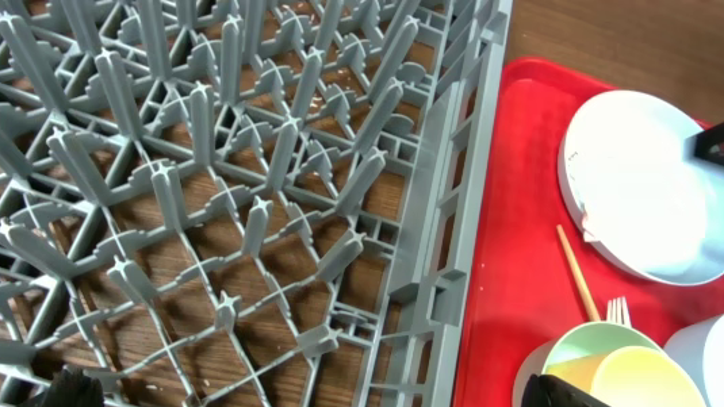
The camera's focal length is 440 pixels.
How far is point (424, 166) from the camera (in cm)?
32.4
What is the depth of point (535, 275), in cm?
35.2
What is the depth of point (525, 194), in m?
0.374
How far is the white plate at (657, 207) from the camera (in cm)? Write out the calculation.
Real size ≈ 18.2 cm
Edge pixels: (585, 103), (713, 279)
Apparent size = √((713 − 585)² + (279 − 103)²) = 218 px
Depth = focal length × real size / apparent size = 440 × 18.2 / 218 = 36.7 cm
